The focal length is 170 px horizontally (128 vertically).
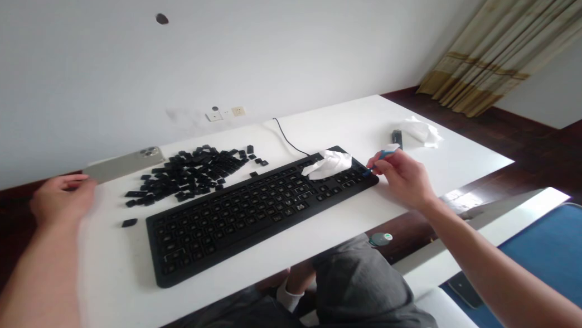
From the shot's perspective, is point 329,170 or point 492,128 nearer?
point 329,170

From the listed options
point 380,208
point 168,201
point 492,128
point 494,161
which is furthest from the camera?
point 492,128

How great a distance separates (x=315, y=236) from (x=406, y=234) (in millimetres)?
895

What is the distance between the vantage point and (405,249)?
85.5 cm

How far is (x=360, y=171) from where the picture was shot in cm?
36.3

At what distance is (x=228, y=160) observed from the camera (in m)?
0.415

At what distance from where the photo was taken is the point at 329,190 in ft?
1.115

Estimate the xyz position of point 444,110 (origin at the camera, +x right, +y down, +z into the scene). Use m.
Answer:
(1.588, -0.729, 1.739)

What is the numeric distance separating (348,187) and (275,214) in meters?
0.159

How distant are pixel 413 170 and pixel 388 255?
0.878 meters

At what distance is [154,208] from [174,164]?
0.134 meters

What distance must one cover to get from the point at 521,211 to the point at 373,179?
0.676m

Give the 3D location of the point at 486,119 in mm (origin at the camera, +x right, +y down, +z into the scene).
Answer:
(1727, -522, 1475)

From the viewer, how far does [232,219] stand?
0.307 meters

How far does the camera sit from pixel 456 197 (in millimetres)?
1079

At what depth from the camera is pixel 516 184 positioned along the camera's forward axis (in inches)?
43.54

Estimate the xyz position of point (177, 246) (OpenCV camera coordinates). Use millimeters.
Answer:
(-181, 175, 281)

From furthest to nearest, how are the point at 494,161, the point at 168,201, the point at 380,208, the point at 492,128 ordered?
the point at 492,128
the point at 494,161
the point at 168,201
the point at 380,208

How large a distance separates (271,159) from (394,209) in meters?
0.284

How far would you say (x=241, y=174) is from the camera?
0.392 m

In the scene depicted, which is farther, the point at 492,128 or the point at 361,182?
the point at 492,128

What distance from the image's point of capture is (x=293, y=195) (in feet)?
1.099

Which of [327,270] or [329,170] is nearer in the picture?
[329,170]
